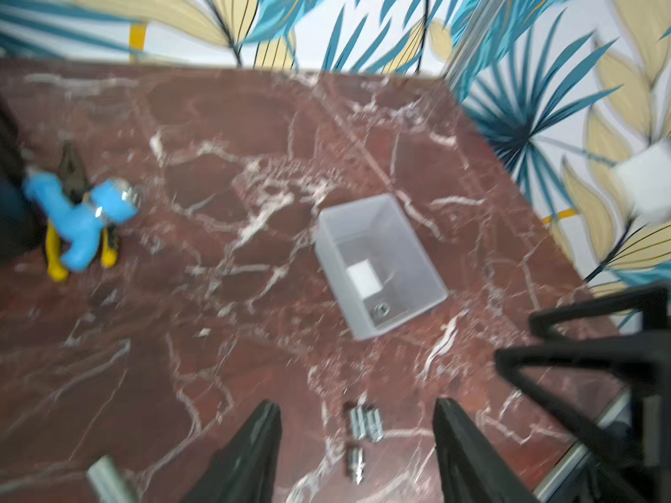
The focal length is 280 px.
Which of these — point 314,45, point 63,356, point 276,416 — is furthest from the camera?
point 314,45

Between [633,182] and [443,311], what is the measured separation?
30.6cm

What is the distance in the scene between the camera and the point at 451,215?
1.610 ft

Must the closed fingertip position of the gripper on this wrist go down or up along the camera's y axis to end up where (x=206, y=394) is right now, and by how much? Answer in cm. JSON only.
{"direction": "down", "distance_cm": 8.1}

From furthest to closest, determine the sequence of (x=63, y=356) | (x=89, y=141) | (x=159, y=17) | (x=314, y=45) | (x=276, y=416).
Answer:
(x=314, y=45), (x=159, y=17), (x=89, y=141), (x=63, y=356), (x=276, y=416)

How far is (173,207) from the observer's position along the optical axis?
0.361m

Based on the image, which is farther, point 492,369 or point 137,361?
point 492,369

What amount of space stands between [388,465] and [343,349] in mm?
120

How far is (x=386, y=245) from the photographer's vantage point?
1.308 ft

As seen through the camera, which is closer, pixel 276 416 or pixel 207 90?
pixel 276 416

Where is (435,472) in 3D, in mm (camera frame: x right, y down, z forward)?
(111, 229, 304)

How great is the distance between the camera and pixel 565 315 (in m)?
0.183

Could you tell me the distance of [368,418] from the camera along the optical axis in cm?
29.7

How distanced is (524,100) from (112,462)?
84.6cm

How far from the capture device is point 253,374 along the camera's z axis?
30.3 cm

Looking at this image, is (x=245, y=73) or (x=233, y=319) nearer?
(x=233, y=319)

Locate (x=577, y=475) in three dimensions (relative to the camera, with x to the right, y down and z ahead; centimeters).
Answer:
(30.6, 26.6, 33.4)

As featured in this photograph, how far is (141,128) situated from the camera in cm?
39.9

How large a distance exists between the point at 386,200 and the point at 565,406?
275mm

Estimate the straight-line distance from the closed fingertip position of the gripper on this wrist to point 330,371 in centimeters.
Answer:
24.1

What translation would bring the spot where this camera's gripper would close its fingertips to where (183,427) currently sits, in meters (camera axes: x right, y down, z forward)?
(-0.145, 0.101, 0.175)

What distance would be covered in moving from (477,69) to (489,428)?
2.419ft

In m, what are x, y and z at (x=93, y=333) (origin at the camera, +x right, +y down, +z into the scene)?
(-0.227, 0.073, 0.284)

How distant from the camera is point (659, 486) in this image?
0.333 feet

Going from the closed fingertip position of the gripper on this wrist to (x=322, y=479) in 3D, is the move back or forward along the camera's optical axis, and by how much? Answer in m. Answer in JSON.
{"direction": "forward", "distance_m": 0.183}

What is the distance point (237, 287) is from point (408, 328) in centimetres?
22.1

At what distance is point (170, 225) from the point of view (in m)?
0.350
